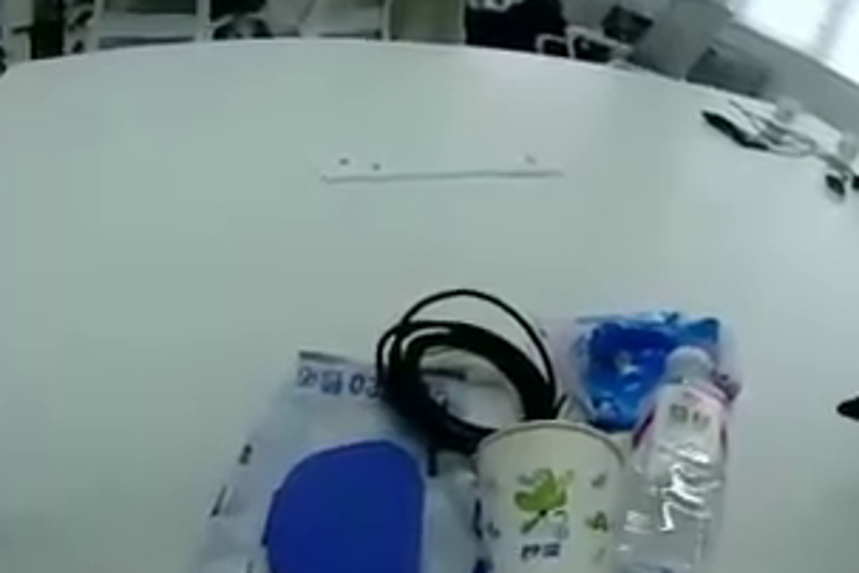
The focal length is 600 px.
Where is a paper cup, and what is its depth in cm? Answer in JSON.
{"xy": [551, 517], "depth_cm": 24.9}
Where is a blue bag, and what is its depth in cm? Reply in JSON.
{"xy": [627, 355], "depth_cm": 40.6}
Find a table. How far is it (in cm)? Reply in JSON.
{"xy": [117, 248], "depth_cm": 38.9}
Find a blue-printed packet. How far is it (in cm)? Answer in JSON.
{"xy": [347, 560], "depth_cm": 25.3}
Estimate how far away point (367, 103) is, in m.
0.728
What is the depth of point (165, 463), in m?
0.273
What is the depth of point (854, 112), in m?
2.183
